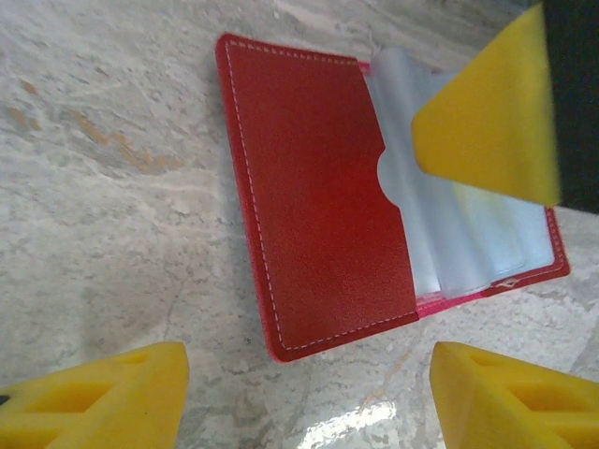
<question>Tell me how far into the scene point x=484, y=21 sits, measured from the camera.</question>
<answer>Point x=484, y=21 sits about 19.9 cm away.</answer>
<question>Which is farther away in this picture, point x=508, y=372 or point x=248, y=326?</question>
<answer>Point x=248, y=326 is the more distant one.</answer>
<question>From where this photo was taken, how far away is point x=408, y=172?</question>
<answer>About 14.0 cm.</answer>
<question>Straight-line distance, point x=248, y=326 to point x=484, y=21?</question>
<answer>Estimated: 20.3 cm.</answer>
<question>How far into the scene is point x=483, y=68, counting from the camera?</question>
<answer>7.0 cm, roughly.</answer>
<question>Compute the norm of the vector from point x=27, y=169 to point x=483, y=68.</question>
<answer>Looks like 11.4 cm.</answer>
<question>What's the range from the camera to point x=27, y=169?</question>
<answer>It's roughly 9.8 cm from the lens.</answer>
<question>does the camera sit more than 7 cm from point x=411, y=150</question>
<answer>Yes</answer>
